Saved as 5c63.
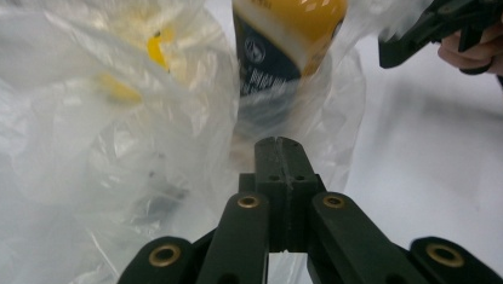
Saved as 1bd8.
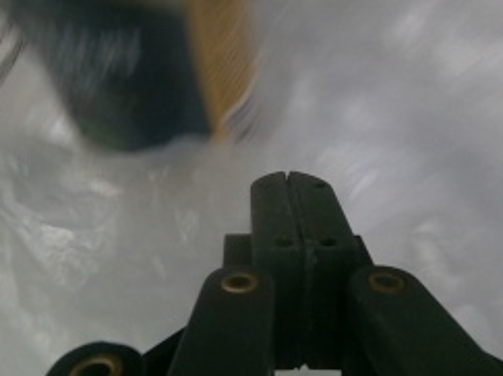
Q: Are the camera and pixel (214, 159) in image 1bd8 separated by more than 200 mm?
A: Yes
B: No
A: B
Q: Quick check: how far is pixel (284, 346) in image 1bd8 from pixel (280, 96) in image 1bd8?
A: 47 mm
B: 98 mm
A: B
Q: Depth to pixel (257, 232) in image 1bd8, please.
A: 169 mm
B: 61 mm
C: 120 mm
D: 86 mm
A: D
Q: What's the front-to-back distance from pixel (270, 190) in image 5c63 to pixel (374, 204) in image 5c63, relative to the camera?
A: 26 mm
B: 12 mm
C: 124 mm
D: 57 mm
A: C
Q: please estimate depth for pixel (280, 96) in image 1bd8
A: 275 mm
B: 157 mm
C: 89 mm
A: B
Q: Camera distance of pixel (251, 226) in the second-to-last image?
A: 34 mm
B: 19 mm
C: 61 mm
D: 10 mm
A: C
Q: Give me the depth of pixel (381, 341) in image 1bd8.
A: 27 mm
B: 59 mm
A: B
